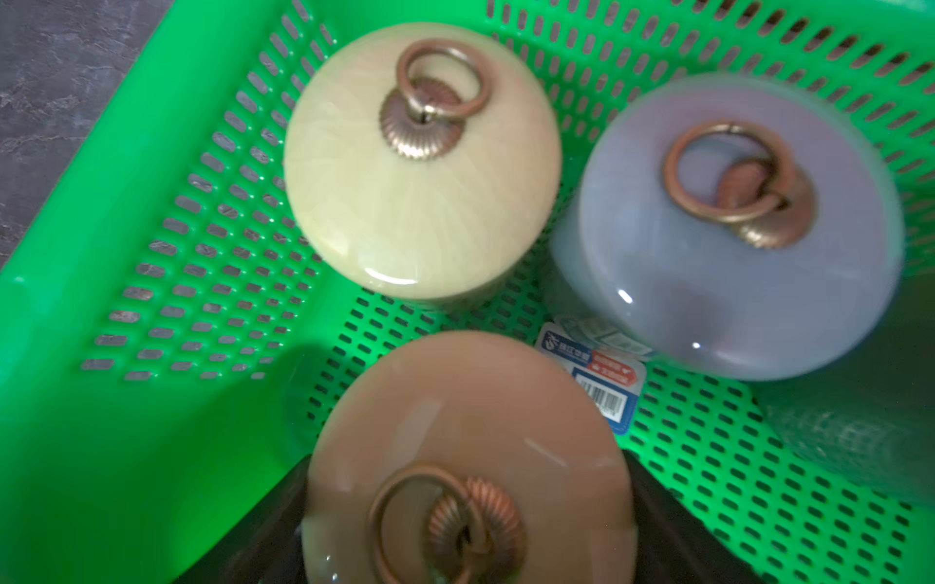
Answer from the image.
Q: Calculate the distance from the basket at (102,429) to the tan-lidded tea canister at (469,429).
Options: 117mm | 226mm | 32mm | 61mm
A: 117mm
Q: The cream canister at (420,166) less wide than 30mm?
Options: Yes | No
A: No
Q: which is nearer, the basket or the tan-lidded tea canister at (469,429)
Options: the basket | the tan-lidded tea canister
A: the tan-lidded tea canister
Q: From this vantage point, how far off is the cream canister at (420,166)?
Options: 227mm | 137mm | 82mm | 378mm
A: 82mm
